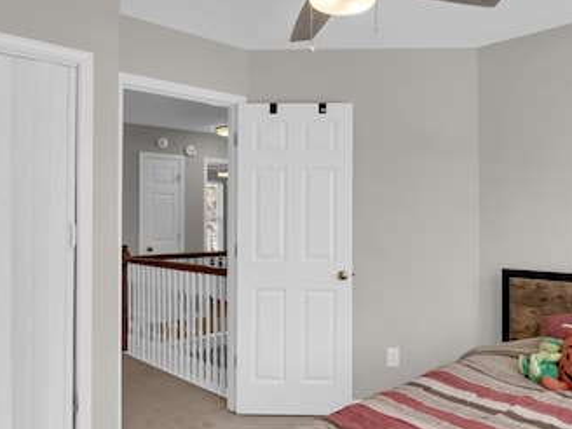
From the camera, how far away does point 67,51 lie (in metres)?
2.68

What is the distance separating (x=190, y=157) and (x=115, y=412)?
4.88m

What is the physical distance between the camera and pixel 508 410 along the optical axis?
1969 mm

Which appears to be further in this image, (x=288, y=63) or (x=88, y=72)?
(x=288, y=63)

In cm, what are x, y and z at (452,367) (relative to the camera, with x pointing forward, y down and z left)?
(257, 77, -84)

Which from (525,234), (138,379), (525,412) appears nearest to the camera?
(525,412)

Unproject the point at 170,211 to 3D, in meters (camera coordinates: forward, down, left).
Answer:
(7.15, -0.03, 1.52)

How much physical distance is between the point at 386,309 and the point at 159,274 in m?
2.28

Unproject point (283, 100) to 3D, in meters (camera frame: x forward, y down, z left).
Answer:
(3.71, -0.81, 0.01)

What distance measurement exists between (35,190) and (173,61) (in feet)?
4.03

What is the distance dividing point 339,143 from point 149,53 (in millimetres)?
1330

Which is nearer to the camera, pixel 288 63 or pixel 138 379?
pixel 288 63

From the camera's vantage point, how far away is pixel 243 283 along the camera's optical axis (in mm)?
3611

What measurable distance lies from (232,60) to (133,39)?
72 centimetres

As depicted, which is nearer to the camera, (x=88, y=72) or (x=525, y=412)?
(x=525, y=412)

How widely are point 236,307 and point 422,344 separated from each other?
1.30 m

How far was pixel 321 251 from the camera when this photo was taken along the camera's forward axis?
3.59 metres

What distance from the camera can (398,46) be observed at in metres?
3.53

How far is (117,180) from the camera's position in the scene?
115 inches

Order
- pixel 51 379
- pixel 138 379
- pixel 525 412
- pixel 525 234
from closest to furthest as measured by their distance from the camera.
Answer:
pixel 525 412 → pixel 51 379 → pixel 525 234 → pixel 138 379

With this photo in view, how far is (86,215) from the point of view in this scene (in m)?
2.74

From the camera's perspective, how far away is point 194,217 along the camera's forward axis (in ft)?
24.3

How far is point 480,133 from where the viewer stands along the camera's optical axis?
348 cm
